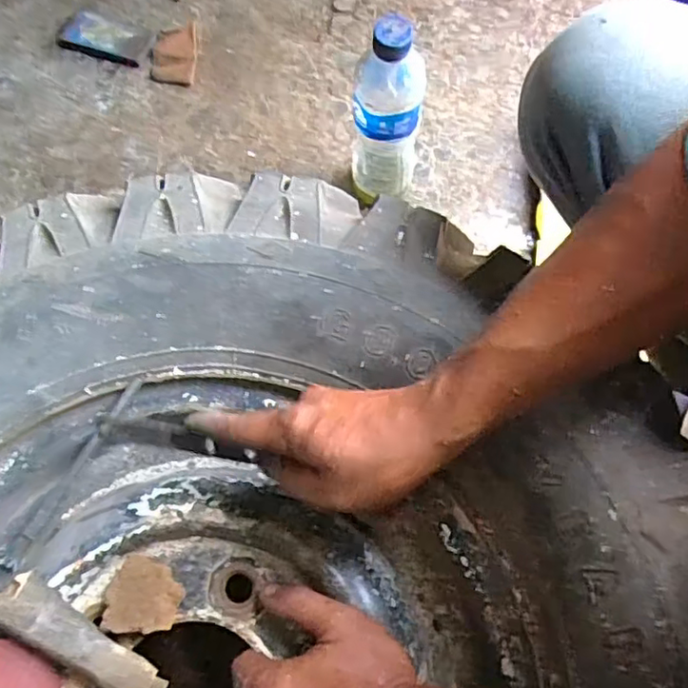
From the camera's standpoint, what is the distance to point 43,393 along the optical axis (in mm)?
441

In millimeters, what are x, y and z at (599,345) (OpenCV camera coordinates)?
(131, 1, 326)

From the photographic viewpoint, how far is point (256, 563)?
1.450 ft

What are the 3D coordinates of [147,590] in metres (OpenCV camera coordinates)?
(-0.131, 0.165, 0.426)

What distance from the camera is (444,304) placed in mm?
448

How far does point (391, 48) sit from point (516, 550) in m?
0.389

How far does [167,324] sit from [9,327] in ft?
0.355

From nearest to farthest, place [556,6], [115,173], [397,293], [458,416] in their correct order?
[458,416]
[397,293]
[115,173]
[556,6]

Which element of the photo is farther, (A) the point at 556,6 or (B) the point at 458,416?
(A) the point at 556,6

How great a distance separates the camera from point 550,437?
41.5 cm

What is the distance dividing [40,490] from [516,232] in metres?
0.522

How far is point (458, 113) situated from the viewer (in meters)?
0.743

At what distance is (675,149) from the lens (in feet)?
0.997

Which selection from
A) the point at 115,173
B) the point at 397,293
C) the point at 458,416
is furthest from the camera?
the point at 115,173

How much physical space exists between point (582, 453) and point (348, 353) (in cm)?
16.7

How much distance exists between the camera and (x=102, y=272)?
0.454 metres

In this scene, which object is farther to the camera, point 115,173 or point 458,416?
point 115,173

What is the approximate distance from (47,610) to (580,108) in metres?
0.439

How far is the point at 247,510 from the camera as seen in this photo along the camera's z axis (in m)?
0.445

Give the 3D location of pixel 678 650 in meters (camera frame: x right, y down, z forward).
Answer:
(0.195, 0.178, 0.373)

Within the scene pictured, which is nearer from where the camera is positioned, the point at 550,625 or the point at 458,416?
the point at 458,416

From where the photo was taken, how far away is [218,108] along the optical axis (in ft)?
2.426

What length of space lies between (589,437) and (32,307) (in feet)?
1.273
